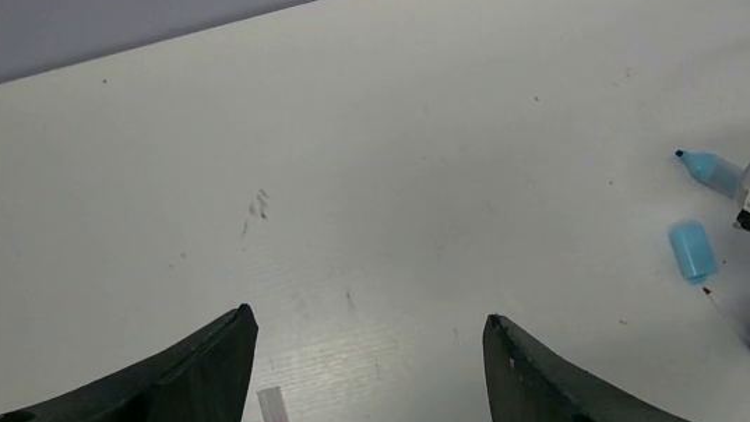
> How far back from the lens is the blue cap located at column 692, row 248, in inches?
16.1 inches
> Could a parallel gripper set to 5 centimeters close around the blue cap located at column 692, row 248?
yep
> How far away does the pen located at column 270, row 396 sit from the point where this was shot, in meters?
0.409 meters
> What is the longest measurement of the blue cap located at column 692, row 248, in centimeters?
4.8 centimeters
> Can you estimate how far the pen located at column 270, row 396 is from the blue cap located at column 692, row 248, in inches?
13.2 inches
